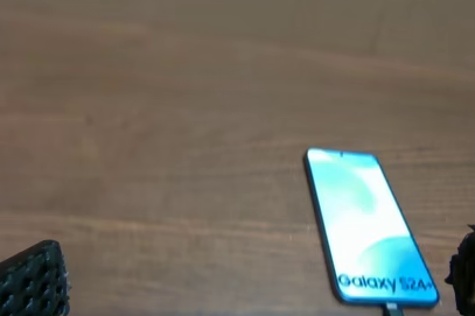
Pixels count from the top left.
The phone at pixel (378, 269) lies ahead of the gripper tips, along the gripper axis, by 12.8 centimeters.
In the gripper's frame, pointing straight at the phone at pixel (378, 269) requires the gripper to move down.
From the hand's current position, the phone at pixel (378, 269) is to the right.
